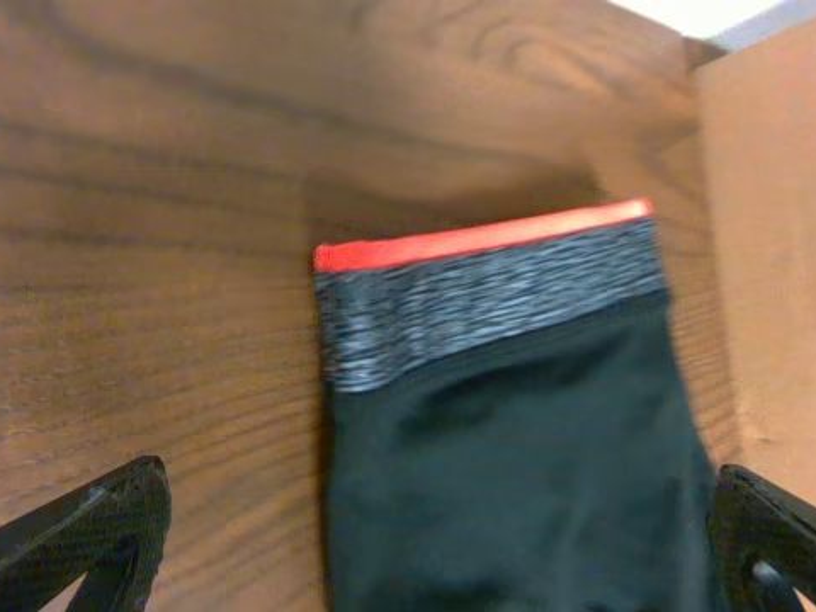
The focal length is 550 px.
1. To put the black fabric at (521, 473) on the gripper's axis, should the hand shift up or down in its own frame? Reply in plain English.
For pointing at the black fabric at (521, 473), the required vertical shift in the end effector's frame is down.
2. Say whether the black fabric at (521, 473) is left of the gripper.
nope
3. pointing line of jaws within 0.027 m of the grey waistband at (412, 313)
yep
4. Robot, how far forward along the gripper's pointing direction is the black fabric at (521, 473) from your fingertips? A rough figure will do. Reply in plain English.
For the fingertips to be even with the black fabric at (521, 473), the arm must advance 0.10 m.
